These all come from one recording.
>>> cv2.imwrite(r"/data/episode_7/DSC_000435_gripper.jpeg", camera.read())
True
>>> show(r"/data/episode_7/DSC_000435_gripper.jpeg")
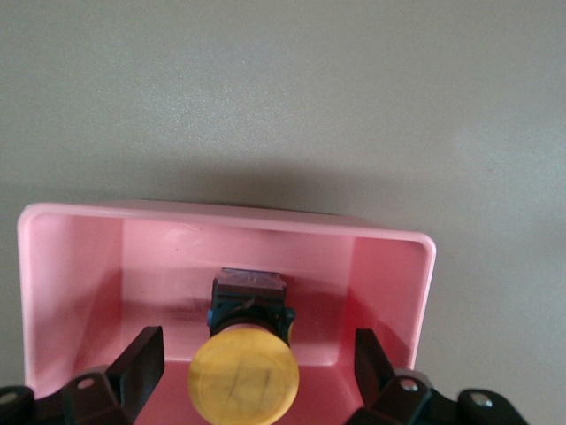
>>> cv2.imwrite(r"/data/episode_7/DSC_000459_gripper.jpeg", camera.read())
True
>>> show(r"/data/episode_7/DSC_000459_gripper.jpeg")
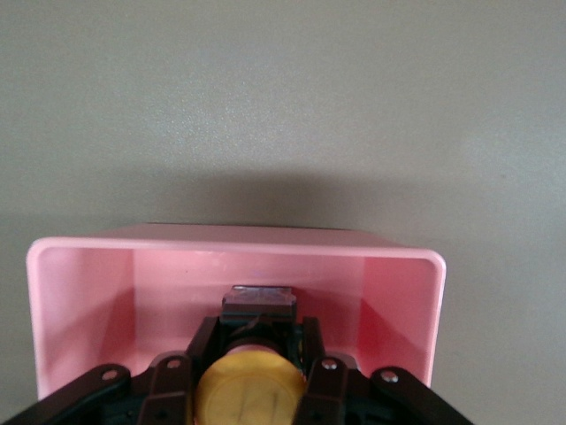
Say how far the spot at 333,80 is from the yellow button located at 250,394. about 5.9 inches
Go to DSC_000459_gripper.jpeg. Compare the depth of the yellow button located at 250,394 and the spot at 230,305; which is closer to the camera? the yellow button located at 250,394
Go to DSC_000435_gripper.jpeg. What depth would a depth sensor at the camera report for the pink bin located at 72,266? about 5.3 inches
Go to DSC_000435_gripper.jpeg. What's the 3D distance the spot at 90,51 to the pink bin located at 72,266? about 4.2 inches
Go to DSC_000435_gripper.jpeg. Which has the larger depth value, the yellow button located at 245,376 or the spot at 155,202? the spot at 155,202
